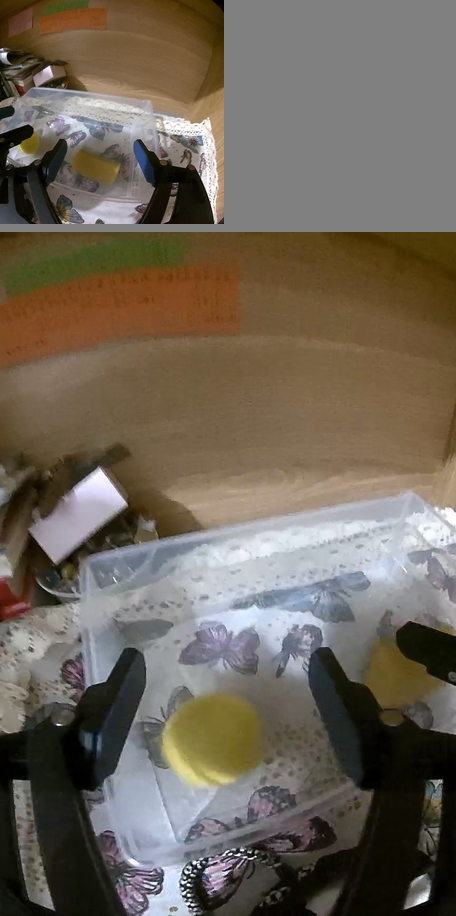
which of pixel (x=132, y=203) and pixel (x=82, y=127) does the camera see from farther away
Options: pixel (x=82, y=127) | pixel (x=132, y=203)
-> pixel (x=82, y=127)
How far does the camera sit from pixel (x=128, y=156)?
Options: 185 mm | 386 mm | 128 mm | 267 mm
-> 185 mm
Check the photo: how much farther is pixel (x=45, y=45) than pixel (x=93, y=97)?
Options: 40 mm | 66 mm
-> 40 mm
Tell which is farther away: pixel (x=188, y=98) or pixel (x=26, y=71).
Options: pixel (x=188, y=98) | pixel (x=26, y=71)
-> pixel (x=188, y=98)
